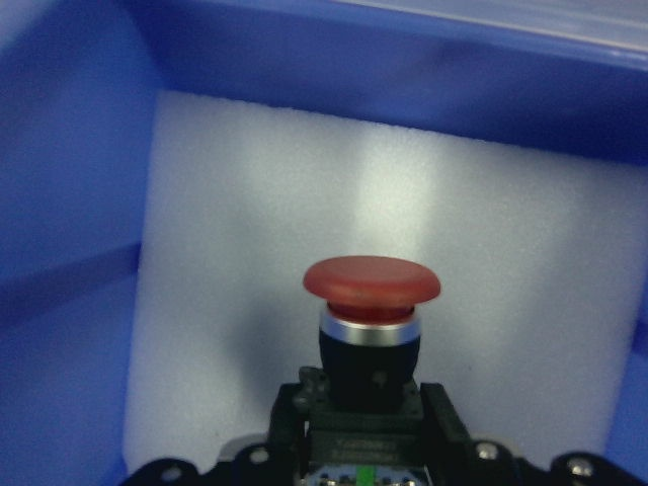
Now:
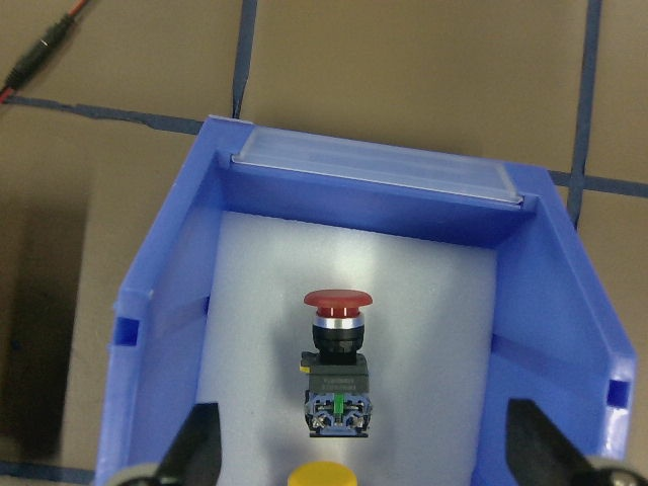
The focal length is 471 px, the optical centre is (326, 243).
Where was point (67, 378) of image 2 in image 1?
out of view
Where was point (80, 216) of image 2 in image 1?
out of view
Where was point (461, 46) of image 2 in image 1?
out of view
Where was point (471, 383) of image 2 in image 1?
[592, 402]
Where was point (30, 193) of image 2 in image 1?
out of view
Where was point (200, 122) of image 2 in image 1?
out of view
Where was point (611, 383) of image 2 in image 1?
out of view
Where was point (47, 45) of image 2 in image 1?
out of view
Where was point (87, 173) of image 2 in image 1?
out of view
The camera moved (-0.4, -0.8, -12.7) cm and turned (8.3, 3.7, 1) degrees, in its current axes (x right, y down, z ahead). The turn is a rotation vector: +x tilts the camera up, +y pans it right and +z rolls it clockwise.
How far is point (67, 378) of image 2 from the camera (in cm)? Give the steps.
Same point in image 1: out of view, so can't triangulate
Depth by eye ≈ 30.9 cm
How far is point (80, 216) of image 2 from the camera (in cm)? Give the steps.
Same point in image 1: out of view, so can't triangulate
Depth by eye ≈ 31.2 cm
